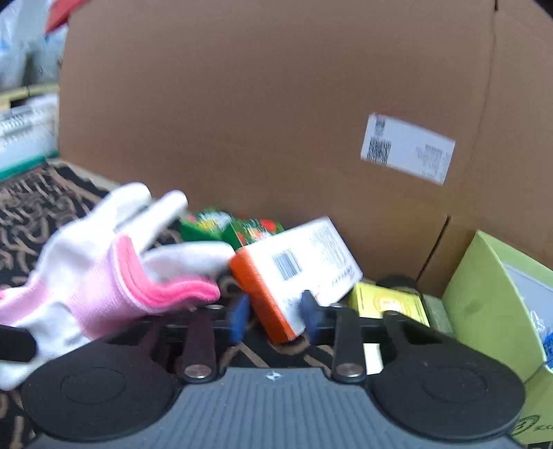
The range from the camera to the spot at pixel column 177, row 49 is 212 mm.
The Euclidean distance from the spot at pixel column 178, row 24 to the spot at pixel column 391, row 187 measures 283 mm.
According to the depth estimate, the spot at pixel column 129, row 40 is 223 mm from the camera.
